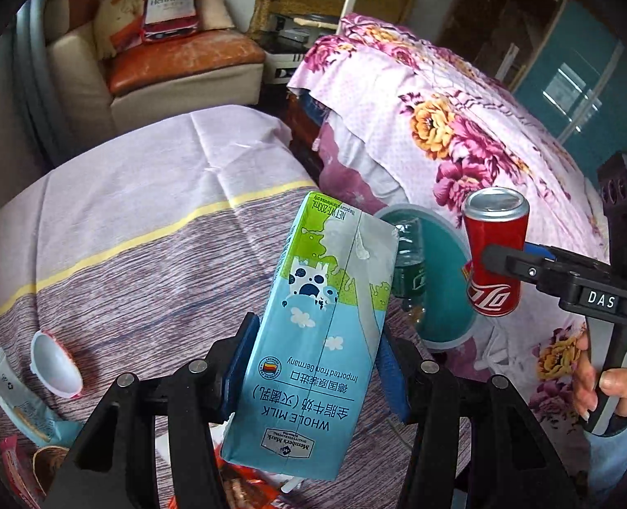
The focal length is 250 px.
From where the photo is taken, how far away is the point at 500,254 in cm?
13.2

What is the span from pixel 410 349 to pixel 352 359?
0.075 ft

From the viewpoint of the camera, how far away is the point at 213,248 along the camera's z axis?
22.3 cm

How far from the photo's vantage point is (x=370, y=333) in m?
0.10

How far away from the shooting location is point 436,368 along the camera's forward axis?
0.07 m

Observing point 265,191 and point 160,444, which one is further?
point 265,191

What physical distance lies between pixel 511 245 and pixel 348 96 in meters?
0.52

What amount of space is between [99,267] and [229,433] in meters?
0.22

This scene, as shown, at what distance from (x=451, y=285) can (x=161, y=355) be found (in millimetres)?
462

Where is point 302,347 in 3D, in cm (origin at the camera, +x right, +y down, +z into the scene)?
(-0.4, 3.4, 8.8)

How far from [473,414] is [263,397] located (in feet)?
0.24

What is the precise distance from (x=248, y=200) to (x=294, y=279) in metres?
0.18

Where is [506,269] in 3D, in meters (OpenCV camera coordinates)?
(0.125, 0.009, 0.128)

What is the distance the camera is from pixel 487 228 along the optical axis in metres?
0.14

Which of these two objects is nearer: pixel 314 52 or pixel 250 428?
pixel 250 428

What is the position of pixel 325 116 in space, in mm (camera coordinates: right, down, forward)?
(34, -382, 625)

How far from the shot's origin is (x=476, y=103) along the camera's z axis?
1.334ft

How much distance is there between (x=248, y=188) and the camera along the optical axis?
0.863 ft

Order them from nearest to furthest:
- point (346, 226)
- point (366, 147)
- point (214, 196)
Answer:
point (346, 226)
point (214, 196)
point (366, 147)

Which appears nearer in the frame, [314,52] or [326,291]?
[326,291]

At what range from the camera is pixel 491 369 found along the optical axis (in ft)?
1.33

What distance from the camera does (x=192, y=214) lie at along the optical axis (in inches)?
9.17

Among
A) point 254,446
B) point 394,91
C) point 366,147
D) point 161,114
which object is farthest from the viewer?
point 161,114
